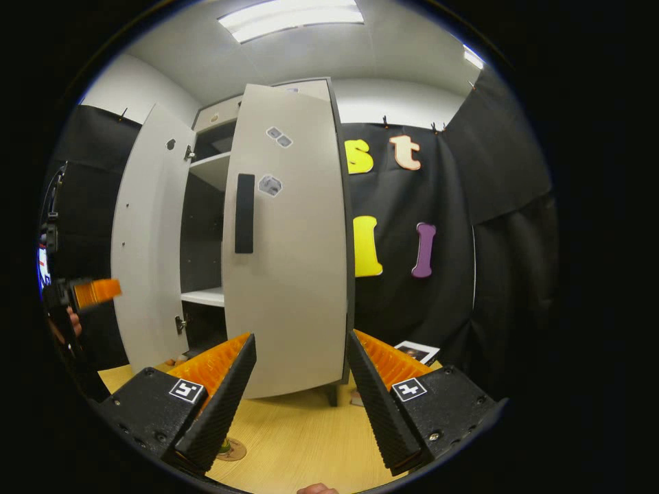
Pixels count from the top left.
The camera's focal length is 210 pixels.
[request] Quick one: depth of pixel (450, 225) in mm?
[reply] 922 millimeters
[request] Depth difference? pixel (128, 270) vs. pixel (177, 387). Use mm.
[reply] 259 millimeters
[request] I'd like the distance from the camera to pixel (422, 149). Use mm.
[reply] 949 millimeters
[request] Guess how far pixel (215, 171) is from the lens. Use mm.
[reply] 586 millimeters
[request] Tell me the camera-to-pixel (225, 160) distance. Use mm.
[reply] 523 millimeters
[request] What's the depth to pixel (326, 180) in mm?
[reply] 390 millimeters
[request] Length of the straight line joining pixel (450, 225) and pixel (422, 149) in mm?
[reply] 501 millimeters
